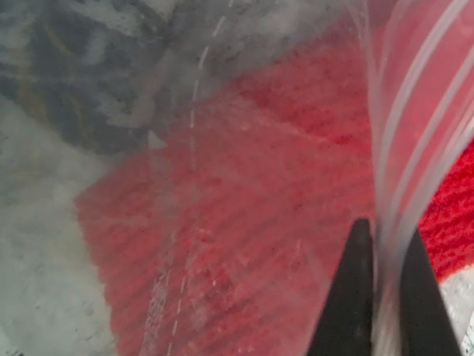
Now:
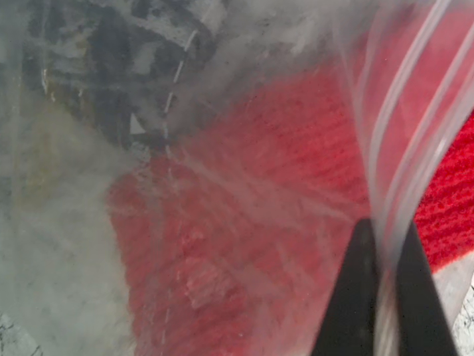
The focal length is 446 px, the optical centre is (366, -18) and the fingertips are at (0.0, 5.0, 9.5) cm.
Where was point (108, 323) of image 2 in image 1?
[80, 338]
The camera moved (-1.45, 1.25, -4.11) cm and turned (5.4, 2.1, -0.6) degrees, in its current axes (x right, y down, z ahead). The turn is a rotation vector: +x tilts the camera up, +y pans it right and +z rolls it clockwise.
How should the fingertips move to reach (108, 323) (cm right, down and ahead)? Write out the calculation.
Same point in image 1: (80, 338)
Lens distortion: small
With the camera's turn undone = (80, 338) rotated by (-5.4, -2.1, 0.6) degrees = (25, 420)
Parallax in y = 420 - 323 = 97 px
Pixels from centre = 420 - (-18) = 438 px
Depth = (focal length * move down - pixels from centre * move ahead) / parallax = (446 * 1.25 - 438 * (-4.11)) / 97 = (557.5 - (-1800.18)) / 97 = 2357.68 / 97 = 24.3 cm
Right of the camera: about -14.1 cm
Down from the camera: about 17.5 cm
Offset = (right, down, depth) - fingertips = (-14.1, 17.5, 24.3) - (0.0, 5.0, 9.5) = (-14.1, 12.5, 14.8) cm
Between the fingers? no
